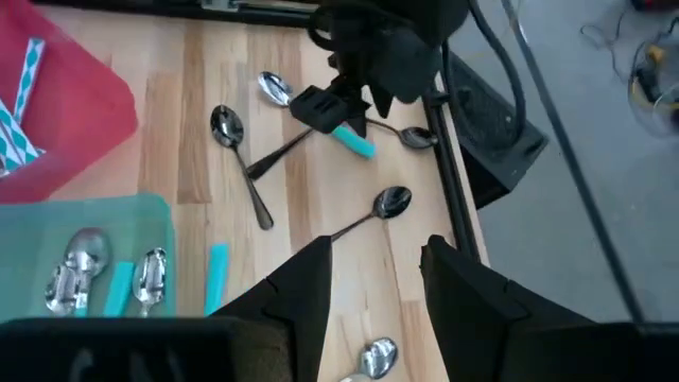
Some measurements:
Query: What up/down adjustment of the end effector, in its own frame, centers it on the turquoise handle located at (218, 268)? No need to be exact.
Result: down 0.16 m
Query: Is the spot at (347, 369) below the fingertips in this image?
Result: yes
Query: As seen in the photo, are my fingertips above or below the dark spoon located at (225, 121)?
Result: below
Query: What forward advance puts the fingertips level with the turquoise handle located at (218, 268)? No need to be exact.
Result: 0.23 m
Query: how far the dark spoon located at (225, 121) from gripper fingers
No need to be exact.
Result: 0.39 m
